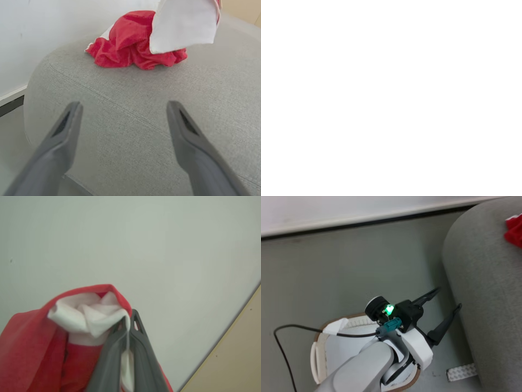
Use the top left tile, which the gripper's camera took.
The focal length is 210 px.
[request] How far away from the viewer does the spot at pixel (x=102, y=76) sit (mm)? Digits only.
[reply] 379
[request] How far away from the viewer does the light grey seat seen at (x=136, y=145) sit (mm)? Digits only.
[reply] 338
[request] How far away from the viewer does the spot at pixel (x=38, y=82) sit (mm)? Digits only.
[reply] 402
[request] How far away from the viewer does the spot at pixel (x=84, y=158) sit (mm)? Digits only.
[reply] 393
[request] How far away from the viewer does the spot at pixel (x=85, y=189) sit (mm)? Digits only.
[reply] 451
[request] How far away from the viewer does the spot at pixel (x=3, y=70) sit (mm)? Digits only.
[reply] 592
